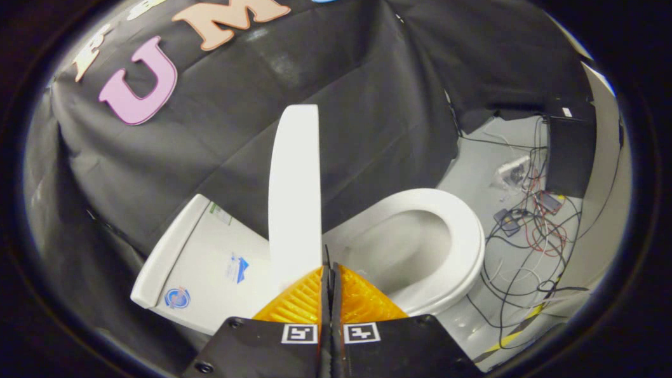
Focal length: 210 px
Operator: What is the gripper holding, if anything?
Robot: Possibly the toilet lid's edge
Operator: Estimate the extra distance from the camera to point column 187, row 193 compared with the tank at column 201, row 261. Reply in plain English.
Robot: Roughly 25.0 cm farther from the camera.
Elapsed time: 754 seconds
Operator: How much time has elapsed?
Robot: The elapsed time is 754 seconds.
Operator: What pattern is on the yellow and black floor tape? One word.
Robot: Striped
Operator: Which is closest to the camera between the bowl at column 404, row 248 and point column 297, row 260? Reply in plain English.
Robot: Point column 297, row 260 sits closer.
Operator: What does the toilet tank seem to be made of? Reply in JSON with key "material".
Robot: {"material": "ceramic"}
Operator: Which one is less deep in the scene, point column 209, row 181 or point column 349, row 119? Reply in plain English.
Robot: Closer: point column 209, row 181
